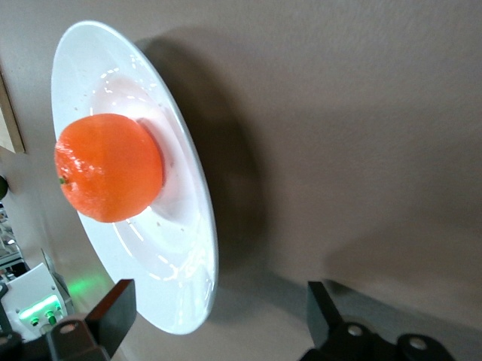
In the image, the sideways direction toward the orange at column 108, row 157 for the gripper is left.
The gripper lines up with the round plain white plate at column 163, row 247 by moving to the left.
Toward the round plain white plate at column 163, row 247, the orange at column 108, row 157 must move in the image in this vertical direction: down.
